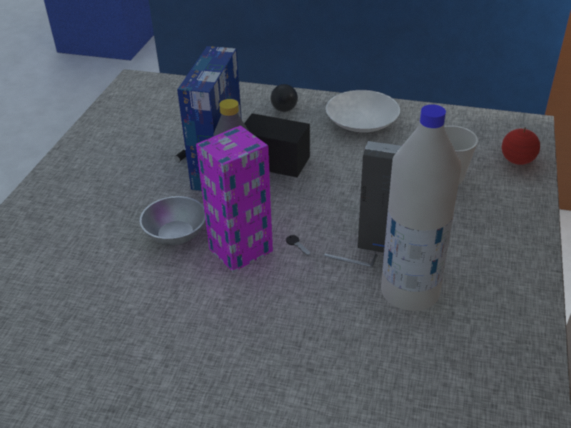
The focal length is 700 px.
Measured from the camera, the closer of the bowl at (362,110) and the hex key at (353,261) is the hex key.
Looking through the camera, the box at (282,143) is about 1.238 meters away.
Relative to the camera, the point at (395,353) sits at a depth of 0.960 meters.
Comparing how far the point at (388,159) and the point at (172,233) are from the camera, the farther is the point at (172,233).
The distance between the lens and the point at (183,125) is 1.167 meters.
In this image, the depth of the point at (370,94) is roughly 1.450 meters.
